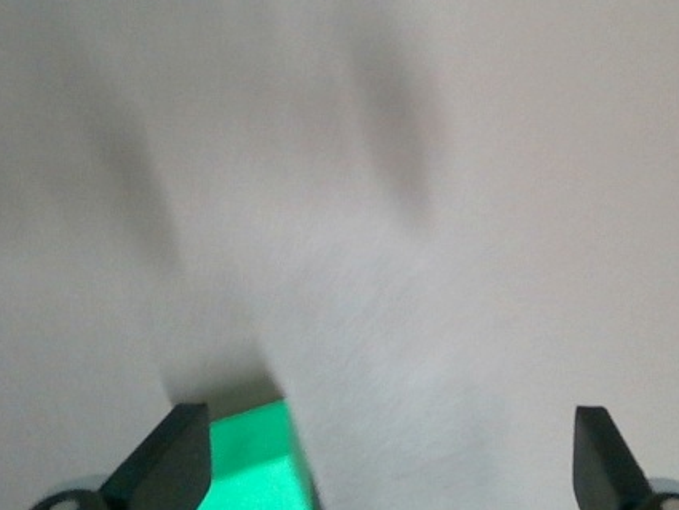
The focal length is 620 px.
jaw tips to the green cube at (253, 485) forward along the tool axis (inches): 1.3
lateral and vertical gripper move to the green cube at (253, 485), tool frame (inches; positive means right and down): -1.9, 1.2
